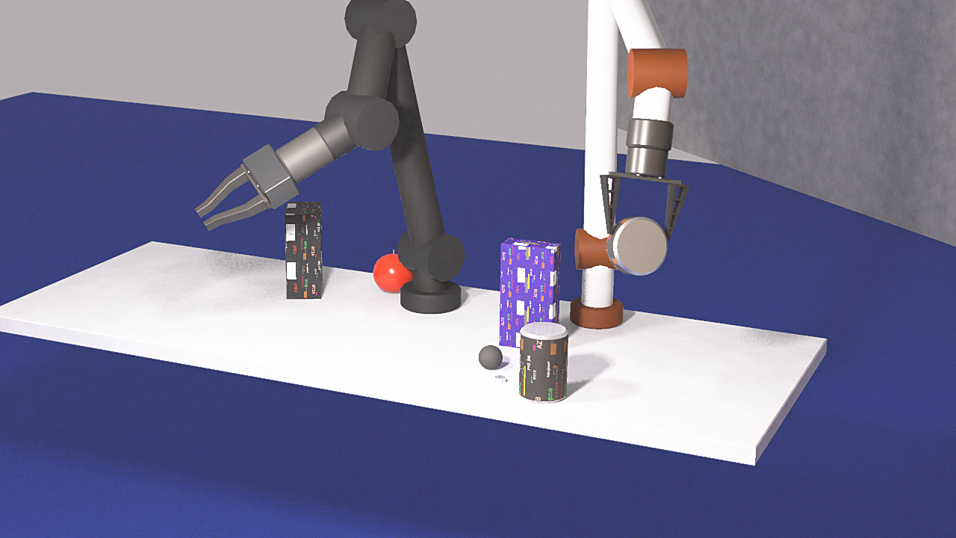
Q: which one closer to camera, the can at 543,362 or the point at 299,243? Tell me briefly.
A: The can at 543,362, by the look of it.
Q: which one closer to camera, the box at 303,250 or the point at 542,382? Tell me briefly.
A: The point at 542,382, by the look of it.
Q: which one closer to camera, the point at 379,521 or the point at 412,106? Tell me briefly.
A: The point at 412,106, by the look of it.
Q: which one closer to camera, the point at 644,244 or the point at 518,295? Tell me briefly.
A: The point at 644,244, by the look of it.
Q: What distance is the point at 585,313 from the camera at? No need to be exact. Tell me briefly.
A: Looks like 9 ft.
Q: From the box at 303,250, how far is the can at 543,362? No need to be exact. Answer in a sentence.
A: My estimate is 2 ft.
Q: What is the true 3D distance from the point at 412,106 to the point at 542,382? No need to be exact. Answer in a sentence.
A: It comes to 2 ft.
